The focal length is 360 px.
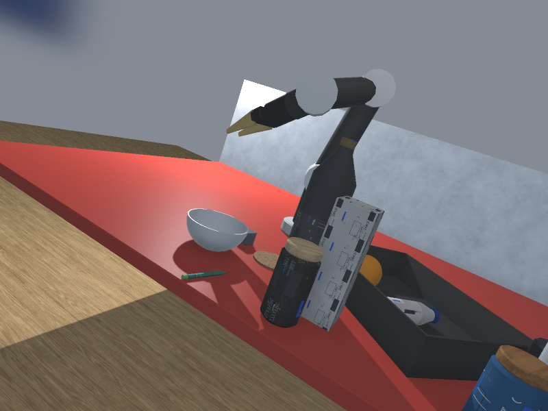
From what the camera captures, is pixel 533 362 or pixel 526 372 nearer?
pixel 526 372

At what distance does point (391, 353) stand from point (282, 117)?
59.6cm

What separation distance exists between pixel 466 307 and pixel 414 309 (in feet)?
0.592

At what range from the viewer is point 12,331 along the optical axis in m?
1.325

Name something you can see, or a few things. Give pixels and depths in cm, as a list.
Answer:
- bowl (218,223): 84.7 cm
- box (340,258): 59.3 cm
- jar (291,282): 55.1 cm
- pencil (203,275): 64.1 cm

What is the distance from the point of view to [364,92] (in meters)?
0.932

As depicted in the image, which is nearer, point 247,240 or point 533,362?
point 533,362

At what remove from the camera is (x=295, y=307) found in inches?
22.19

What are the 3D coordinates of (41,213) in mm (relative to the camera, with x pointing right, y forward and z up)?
(-1467, 2294, -50)

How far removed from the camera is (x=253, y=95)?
1.813m

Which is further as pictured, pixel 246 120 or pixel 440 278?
pixel 246 120

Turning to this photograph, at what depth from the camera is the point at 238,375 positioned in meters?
1.506

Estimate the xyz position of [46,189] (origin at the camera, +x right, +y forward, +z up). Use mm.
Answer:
(-492, 785, 35)

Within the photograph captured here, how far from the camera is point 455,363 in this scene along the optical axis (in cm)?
58.6

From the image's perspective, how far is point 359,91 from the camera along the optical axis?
0.920 metres

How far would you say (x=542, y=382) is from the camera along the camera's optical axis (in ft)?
1.418

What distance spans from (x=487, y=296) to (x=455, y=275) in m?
0.132

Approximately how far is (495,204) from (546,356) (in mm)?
1007
